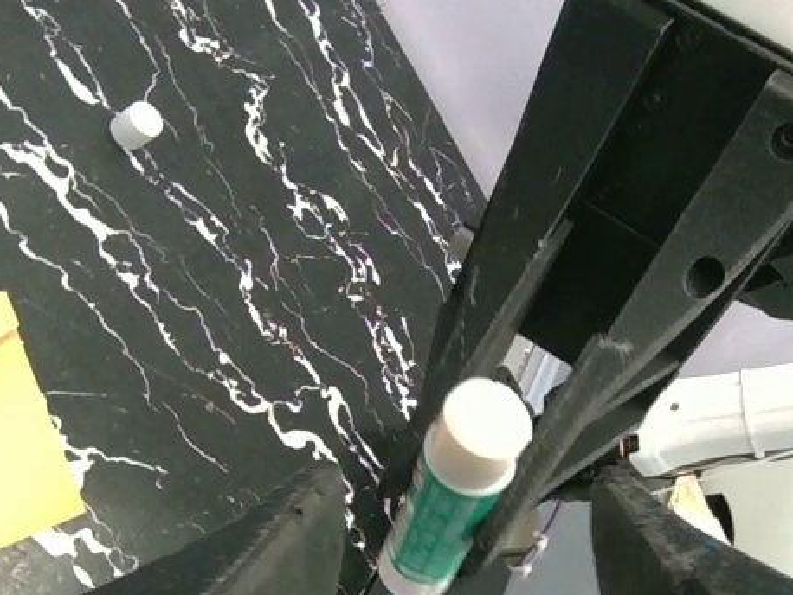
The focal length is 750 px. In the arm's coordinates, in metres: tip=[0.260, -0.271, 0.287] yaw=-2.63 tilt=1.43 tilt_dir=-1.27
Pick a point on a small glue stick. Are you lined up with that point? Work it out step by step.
Small glue stick: pixel (480, 433)
Where the gripper would land if lowered straight down: (462, 469)
Gap right in the image ≈ -0.014 m (as if seen from straight overhead; perspective puts the point's pixel right of the landing spot)
Gap up in the image ≈ 0.000 m
Image right, in the arm's axes = (cos(yaw), sin(yaw)) = (cos(-2.63), sin(-2.63)) = (-0.872, -0.490)
Image up, in the arm's axes = (-sin(yaw), cos(yaw)) = (0.490, -0.872)
Move = gap right · image right + gap up · image up = -0.014 · (-0.872, -0.490) + 0.000 · (0.490, -0.872) = (0.012, 0.007) m
Target = tip + move = (0.260, -0.271) + (0.012, 0.007) = (0.272, -0.264) m
Length of the move = √(0.012² + 0.007²) = 0.014 m
Lined up (within 0.02 m)? 0.014 < 0.02, so yes
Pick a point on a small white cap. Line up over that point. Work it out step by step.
Small white cap: pixel (139, 121)
Where the gripper would land if lowered straight down: (462, 469)
Gap right in the image ≈ 0.033 m (as if seen from straight overhead; perspective puts the point's pixel left of the landing spot)
Gap up in the image ≈ 0.253 m
Image right, in the arm's axes = (cos(yaw), sin(yaw)) = (cos(-2.63), sin(-2.63)) = (-0.872, -0.490)
Image up, in the arm's axes = (-sin(yaw), cos(yaw)) = (0.490, -0.872)
Move = gap right · image right + gap up · image up = 0.033 · (-0.872, -0.490) + 0.253 · (0.490, -0.872) = (0.095, -0.237) m
Target = tip + move = (0.260, -0.271) + (0.095, -0.237) = (0.355, -0.508) m
Length of the move = √(0.095² + (-0.237)²) = 0.255 m
Lined up already (within 0.02 m)? 0.255 ≥ 0.02, so no
